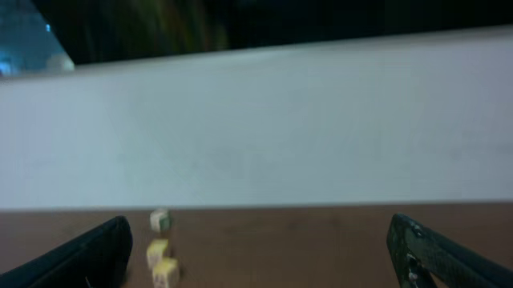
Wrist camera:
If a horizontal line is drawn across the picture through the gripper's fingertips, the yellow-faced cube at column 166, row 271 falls below it.
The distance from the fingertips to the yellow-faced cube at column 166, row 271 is 381 millimeters.
